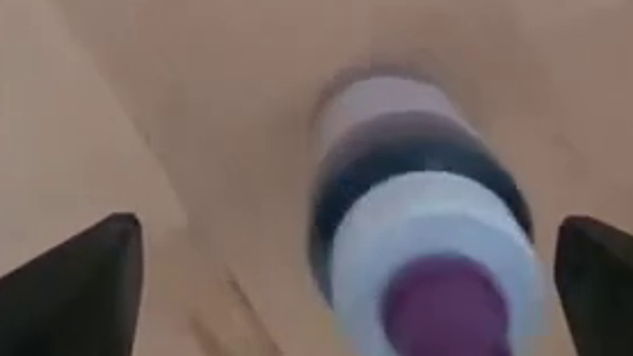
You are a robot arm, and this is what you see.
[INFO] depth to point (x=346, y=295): 98 mm
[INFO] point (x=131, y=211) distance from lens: 198 mm
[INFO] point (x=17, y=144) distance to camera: 193 mm
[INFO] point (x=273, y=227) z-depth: 198 mm
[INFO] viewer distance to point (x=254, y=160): 192 mm
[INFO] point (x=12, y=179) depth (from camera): 196 mm
